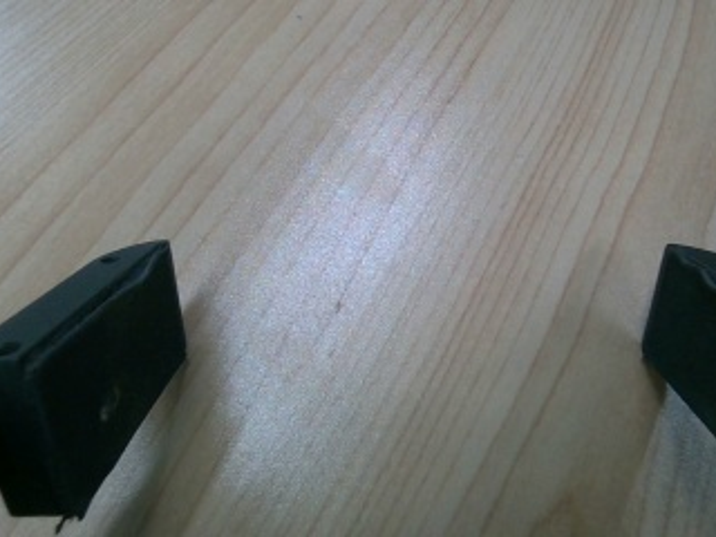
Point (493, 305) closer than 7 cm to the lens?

No.

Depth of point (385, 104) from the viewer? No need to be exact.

That's 12 cm.

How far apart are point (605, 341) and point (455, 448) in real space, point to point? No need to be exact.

Somewhere around 4 cm.

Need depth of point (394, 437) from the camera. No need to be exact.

Point (394, 437) sits about 9 cm away.

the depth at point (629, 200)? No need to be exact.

11 cm from the camera.

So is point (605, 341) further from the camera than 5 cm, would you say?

Yes.

